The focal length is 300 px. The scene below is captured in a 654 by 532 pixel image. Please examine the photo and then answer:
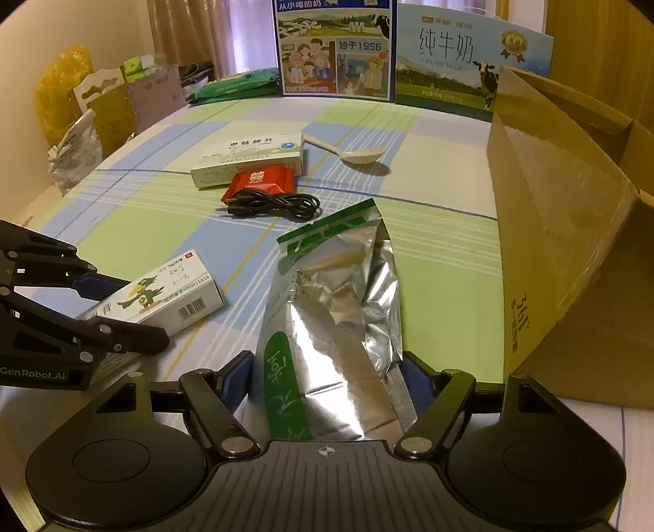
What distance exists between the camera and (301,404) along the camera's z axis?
0.093 meters

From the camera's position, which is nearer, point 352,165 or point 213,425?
point 213,425

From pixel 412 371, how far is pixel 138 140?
582 millimetres

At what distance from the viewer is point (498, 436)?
5.4 centimetres

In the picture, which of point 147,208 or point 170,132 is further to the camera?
point 170,132

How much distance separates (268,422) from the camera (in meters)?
0.097

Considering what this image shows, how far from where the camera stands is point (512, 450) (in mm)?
48

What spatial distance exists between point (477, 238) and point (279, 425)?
212 mm

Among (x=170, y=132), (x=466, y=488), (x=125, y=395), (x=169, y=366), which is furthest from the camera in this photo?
(x=170, y=132)

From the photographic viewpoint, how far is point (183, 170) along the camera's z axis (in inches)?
13.29

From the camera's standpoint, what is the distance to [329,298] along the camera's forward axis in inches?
4.90

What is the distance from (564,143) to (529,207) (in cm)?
5.8

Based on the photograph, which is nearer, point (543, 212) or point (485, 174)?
point (543, 212)

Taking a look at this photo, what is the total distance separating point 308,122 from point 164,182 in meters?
0.223

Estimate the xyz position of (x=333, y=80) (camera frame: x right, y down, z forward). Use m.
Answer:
(0.015, -0.359, 0.468)

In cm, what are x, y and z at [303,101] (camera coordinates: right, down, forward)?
(-3.9, -32.4, 49.0)

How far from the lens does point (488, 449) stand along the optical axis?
51 millimetres

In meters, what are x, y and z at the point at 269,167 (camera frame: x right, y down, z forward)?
(-0.055, -0.111, 0.286)

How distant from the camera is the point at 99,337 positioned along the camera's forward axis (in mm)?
119

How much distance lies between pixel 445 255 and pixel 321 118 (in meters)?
0.316

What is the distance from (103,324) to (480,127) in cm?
53.0

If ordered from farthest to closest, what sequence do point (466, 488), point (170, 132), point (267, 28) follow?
1. point (267, 28)
2. point (170, 132)
3. point (466, 488)

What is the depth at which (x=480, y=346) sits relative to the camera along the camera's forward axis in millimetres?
164
